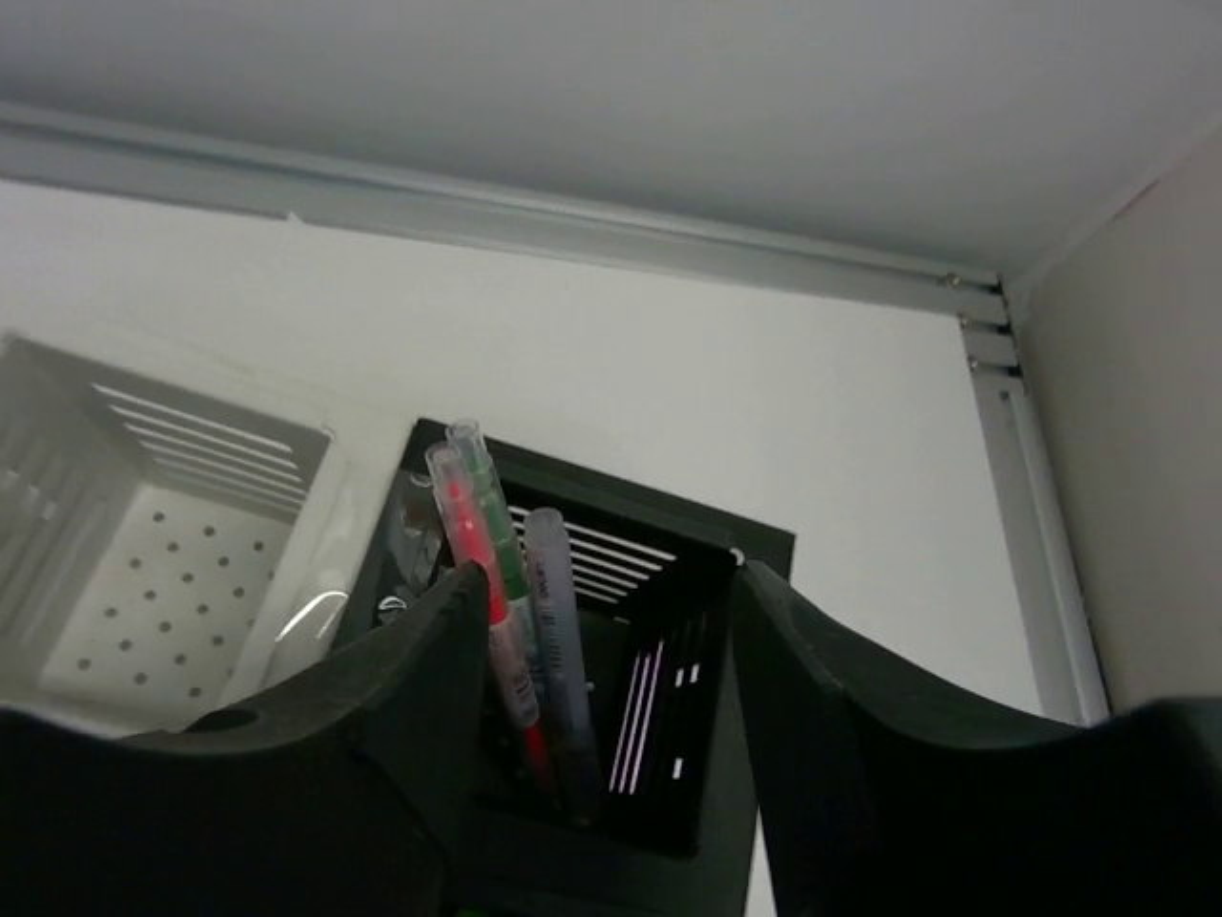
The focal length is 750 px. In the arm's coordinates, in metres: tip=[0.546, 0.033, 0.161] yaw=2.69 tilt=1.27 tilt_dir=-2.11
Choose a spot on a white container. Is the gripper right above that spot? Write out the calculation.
White container: pixel (184, 530)
Where the gripper would land: (580, 611)
Gap right in the image ≈ -0.117 m
Gap up in the image ≈ 0.047 m
Image right, in the arm's axes = (cos(yaw), sin(yaw)) = (cos(2.69), sin(2.69)) = (-0.900, 0.436)
Image up, in the arm's axes = (-sin(yaw), cos(yaw)) = (-0.436, -0.900)
Move = gap right × image right + gap up × image up = -0.117 × (-0.900, 0.436) + 0.047 × (-0.436, -0.900) = (0.085, -0.093) m
New position = tip + move = (0.546, 0.033) + (0.085, -0.093) = (0.631, -0.060) m
Distance to move = √(0.085² + (-0.093)²) = 0.126 m
Lined up (within 0.02 m)? 0.126 ≥ 0.02, so no
